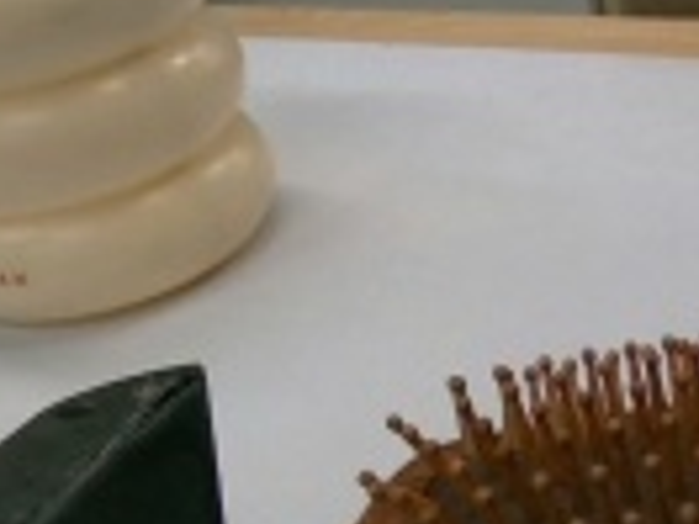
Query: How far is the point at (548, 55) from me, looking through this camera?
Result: I'd say 17.5 inches.
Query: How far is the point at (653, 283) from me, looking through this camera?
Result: I'd say 11.4 inches.
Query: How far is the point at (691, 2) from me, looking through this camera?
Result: I'd say 67.5 inches.
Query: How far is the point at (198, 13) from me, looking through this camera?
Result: I'd say 13.2 inches.
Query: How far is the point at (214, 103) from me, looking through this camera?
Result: I'd say 13.1 inches.
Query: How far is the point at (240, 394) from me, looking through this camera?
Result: I'd say 11.4 inches.
